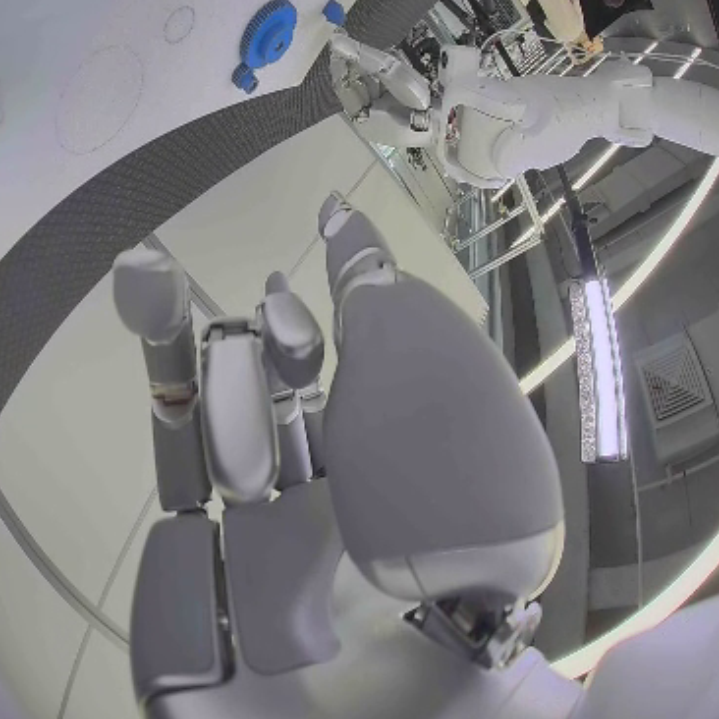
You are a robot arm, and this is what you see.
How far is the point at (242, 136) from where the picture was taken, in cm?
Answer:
Somewhere near 30.4 centimeters.
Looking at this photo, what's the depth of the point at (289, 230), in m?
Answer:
I'd say 1.186 meters.
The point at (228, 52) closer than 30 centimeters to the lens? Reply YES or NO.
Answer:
YES
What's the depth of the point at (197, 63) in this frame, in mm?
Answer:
Approximately 128 millimeters.
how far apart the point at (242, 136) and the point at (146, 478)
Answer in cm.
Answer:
They're about 118.3 centimeters apart.
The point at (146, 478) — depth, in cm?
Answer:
The camera is 91.0 centimeters from the point at (146, 478).
